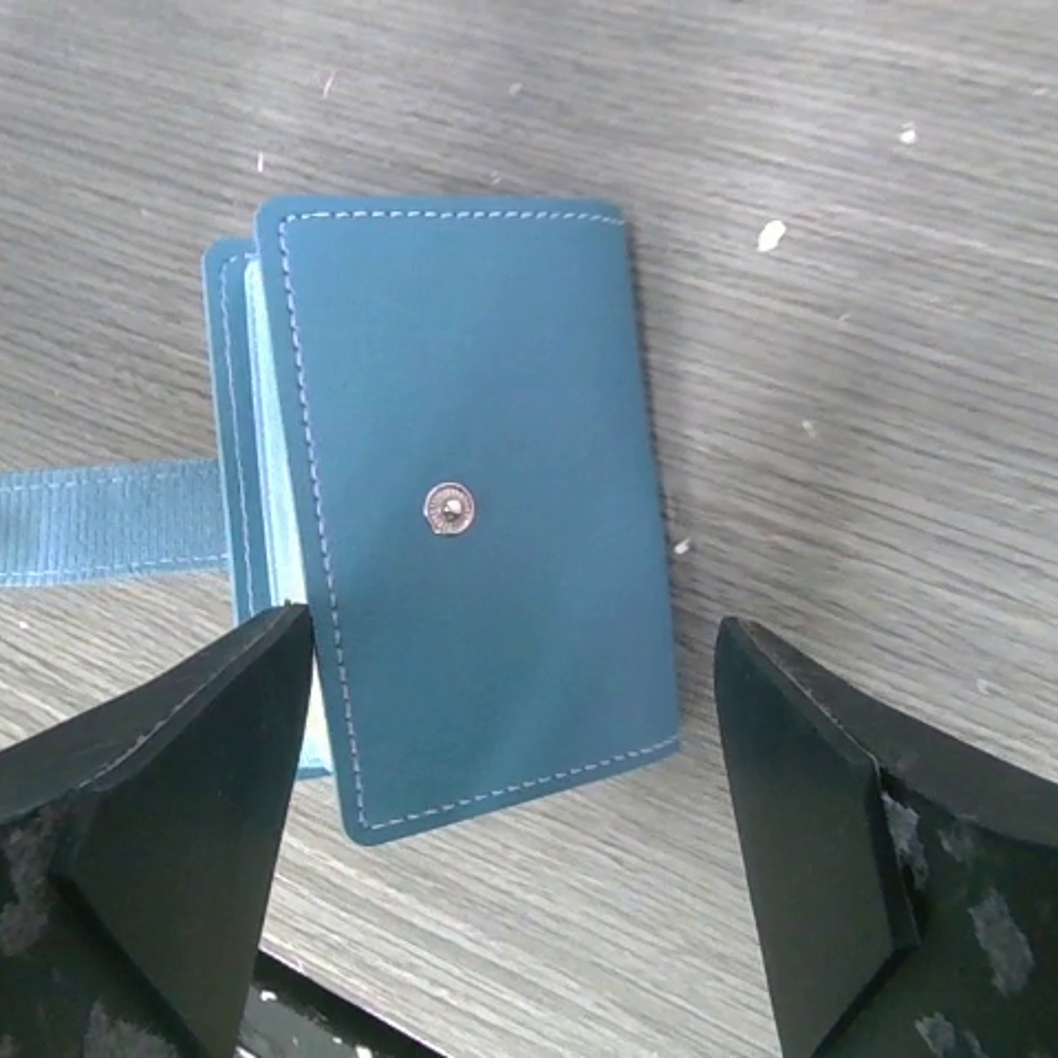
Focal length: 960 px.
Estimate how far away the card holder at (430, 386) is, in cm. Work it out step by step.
Physical size ≈ 10.2 cm
Edges: (400, 199), (480, 813)
Size in the image = sqrt((480 - 400)^2 + (813 - 199)^2) = 619 px
Depth = focal length * physical size / size in the image = 960 * 10.2 / 619 = 15.8 cm
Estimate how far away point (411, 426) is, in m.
0.15
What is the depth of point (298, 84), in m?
0.21
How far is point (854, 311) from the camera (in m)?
0.18
